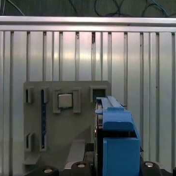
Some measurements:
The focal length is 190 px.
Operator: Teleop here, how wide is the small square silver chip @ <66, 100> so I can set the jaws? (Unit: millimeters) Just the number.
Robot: 33
